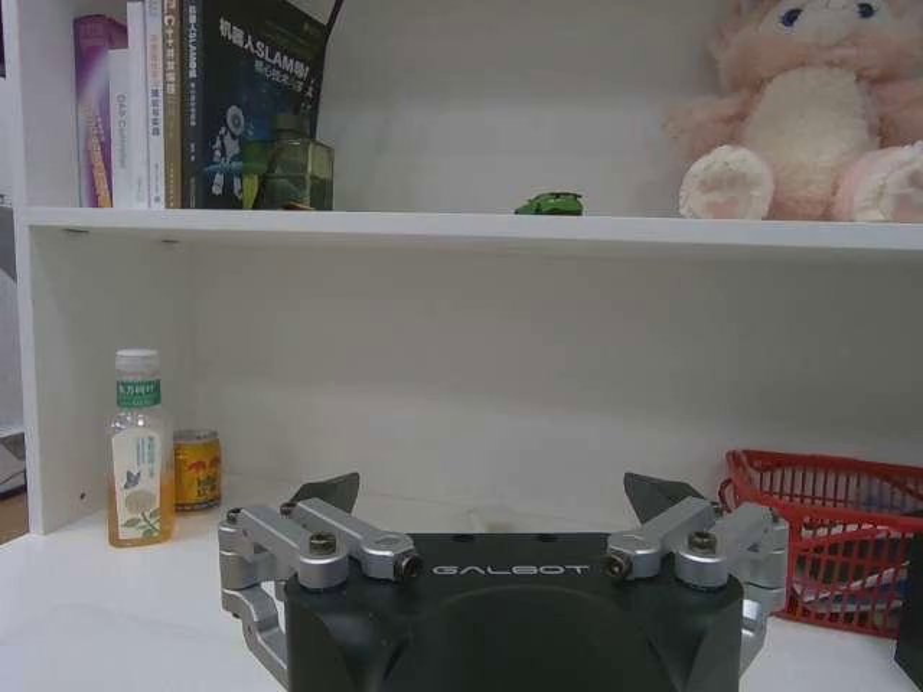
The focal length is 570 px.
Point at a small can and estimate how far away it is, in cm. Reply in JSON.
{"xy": [196, 467], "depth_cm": 66.3}
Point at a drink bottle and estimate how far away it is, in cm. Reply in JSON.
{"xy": [137, 449], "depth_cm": 57.6}
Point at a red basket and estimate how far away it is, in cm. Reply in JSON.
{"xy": [822, 535], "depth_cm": 47.5}
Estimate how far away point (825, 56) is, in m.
0.49
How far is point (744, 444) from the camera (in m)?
0.65
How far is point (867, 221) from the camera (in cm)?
42.0
